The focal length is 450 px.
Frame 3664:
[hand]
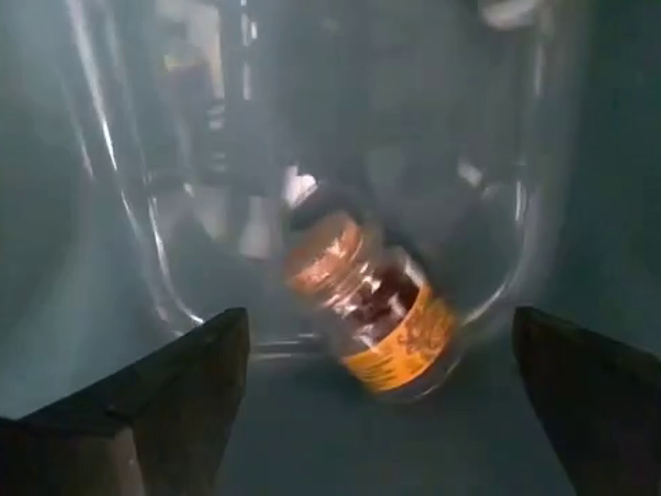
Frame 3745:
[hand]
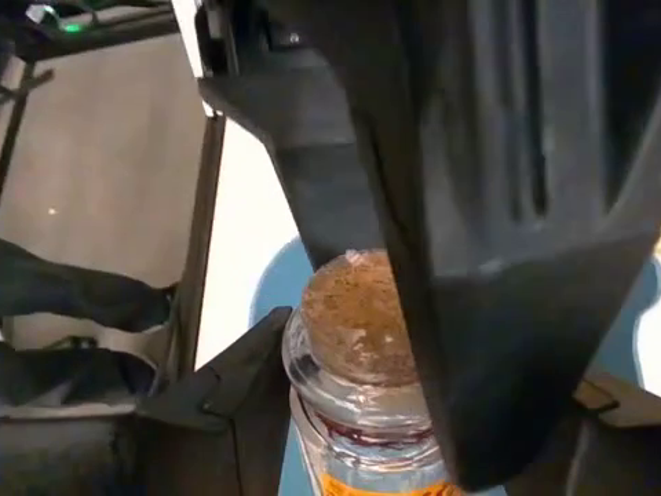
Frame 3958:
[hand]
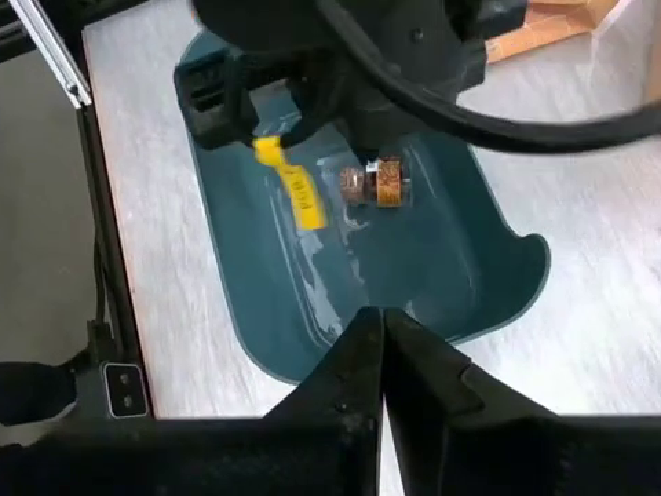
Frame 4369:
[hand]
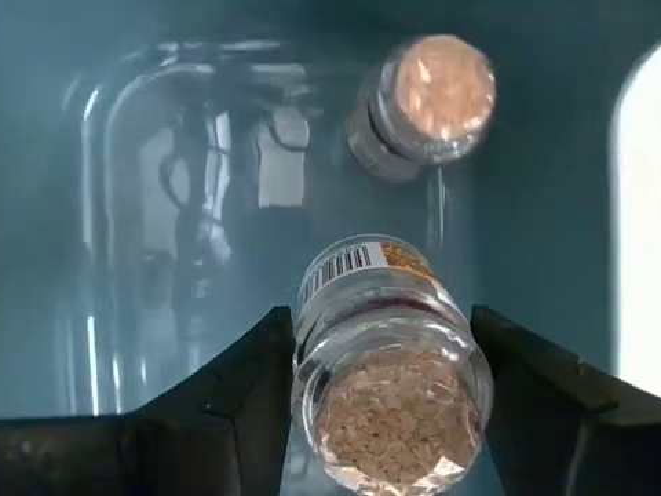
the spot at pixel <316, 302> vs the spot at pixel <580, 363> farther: The spot at pixel <316, 302>
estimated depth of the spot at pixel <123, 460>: 35mm
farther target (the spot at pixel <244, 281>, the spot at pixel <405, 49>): The spot at pixel <244, 281>
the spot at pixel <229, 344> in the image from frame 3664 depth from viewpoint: 91mm
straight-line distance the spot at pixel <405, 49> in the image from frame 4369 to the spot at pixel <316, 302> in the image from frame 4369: 80mm
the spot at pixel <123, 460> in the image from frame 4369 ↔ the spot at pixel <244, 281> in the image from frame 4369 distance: 149mm
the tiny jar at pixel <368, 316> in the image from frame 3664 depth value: 155mm
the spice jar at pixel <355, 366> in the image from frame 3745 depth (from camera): 76mm
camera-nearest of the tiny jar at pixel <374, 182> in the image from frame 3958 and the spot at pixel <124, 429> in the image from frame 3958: The spot at pixel <124, 429> in the image from frame 3958
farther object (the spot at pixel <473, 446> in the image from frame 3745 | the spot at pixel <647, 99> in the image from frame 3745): The spot at pixel <473, 446> in the image from frame 3745
